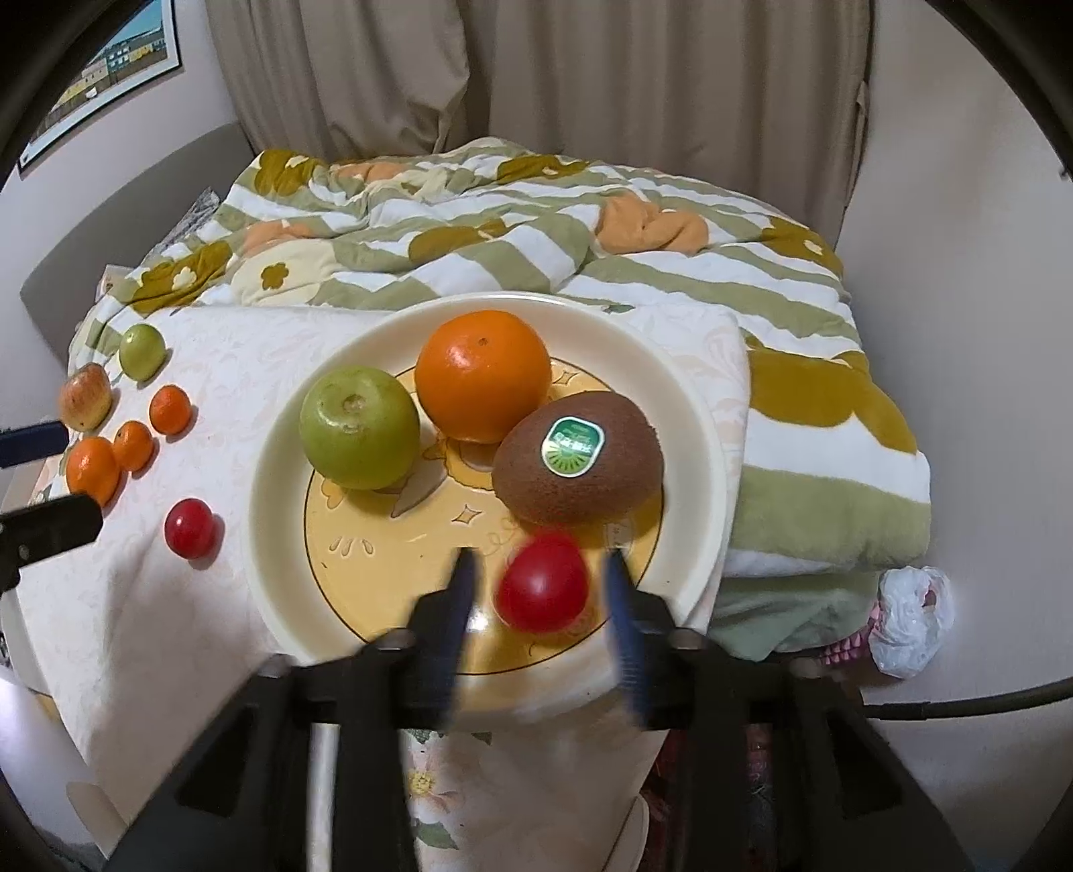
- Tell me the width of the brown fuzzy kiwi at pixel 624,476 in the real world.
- Roughly 6.1 cm.
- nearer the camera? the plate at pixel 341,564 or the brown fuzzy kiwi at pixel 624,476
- The brown fuzzy kiwi.
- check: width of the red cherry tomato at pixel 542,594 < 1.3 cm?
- No.
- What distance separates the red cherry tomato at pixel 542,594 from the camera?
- Roughly 12.0 cm.
